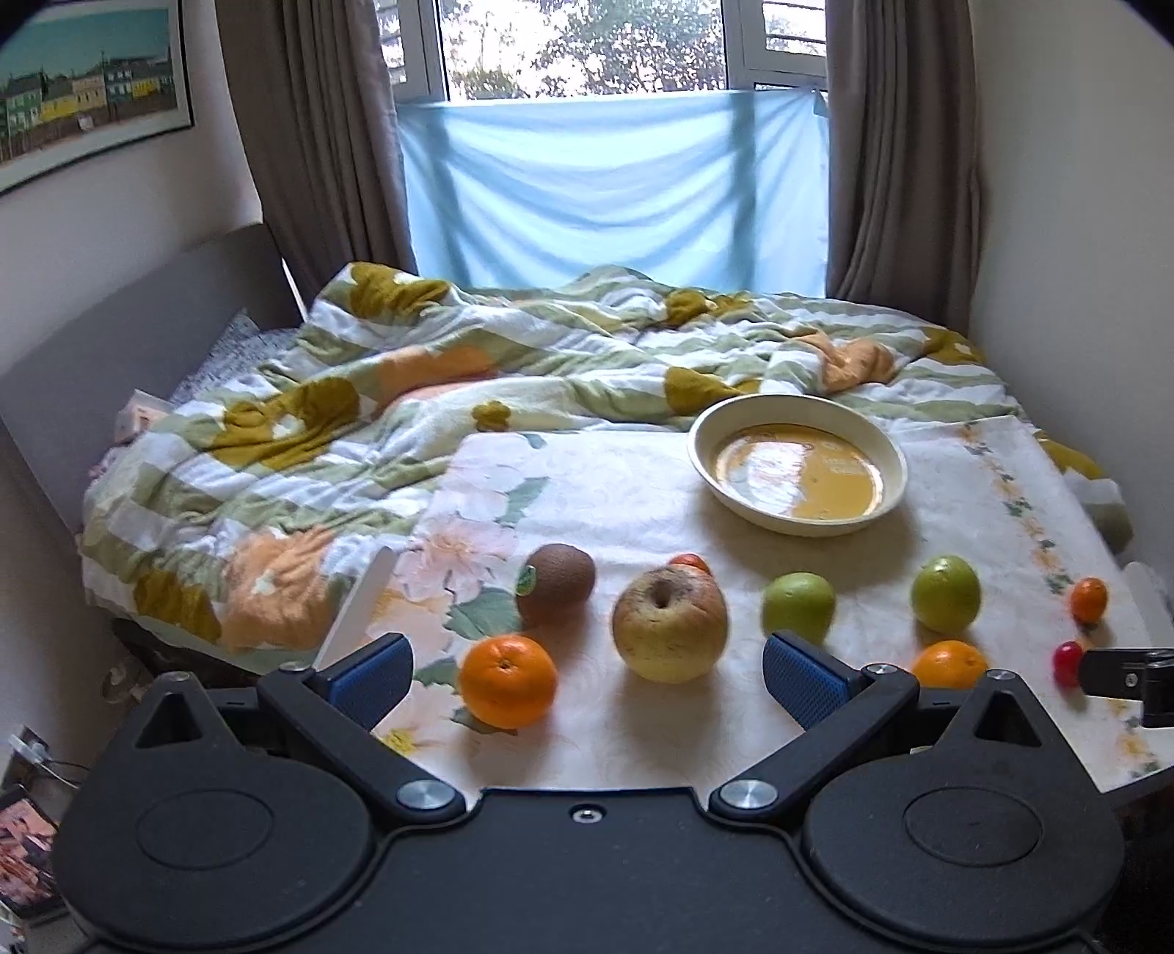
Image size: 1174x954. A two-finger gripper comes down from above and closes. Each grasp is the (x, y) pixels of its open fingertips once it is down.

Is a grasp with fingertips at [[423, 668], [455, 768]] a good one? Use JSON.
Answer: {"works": false, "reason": "misses"}

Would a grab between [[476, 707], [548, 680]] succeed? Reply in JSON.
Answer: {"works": false, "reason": "too_narrow"}

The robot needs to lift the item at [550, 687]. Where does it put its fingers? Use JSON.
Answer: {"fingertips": [[452, 714], [572, 671]]}

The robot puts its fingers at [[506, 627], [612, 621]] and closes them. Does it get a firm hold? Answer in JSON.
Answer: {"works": false, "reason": "slips"}

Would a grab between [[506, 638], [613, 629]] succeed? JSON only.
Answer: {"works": false, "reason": "slips"}

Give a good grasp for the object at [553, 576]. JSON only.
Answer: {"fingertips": [[504, 609], [613, 589]]}

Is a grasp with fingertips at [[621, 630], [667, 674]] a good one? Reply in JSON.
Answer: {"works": false, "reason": "too_narrow"}

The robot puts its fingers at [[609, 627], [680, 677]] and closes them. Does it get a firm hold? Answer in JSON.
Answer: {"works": false, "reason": "finger_hits_object"}

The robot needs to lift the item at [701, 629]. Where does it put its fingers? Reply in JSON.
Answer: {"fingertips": [[596, 629], [743, 634]]}

